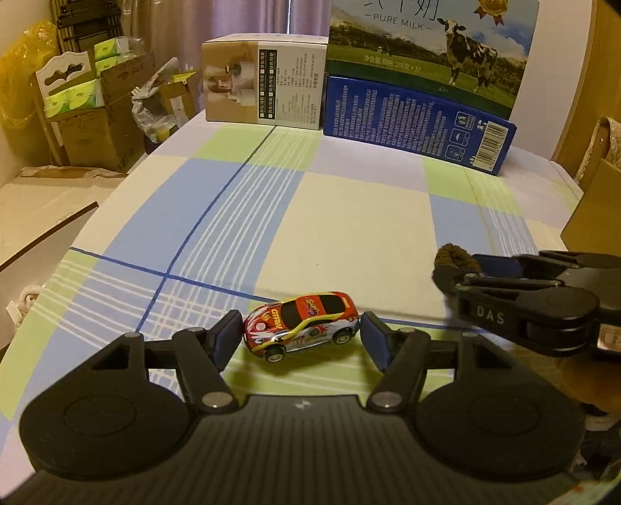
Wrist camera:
Input: For this photo, is the checked cloth at (349, 218) or the blue carton at (419, 124) closer to the camera?
Output: the checked cloth
Input: Is the beige box at (264, 82) at less than 200mm from the camera?
Output: no
Input: Point (519, 309) and the tall milk box at (431, 51): which is further from the camera?
Output: the tall milk box at (431, 51)
Input: What's the camera depth reading for point (207, 113)?
Output: 399mm
